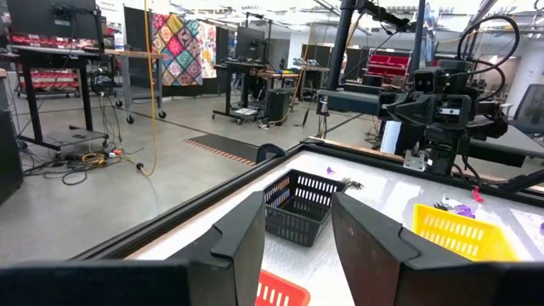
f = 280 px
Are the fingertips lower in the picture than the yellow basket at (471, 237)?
No.
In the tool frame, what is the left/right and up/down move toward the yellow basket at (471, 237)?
To line the gripper up with the yellow basket at (471, 237), it should move 27.5 centimetres to the right and 19.1 centimetres down.
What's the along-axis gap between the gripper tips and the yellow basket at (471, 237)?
In the gripper's forward direction, the gap from the tips to the yellow basket at (471, 237) measures 23.6 centimetres.
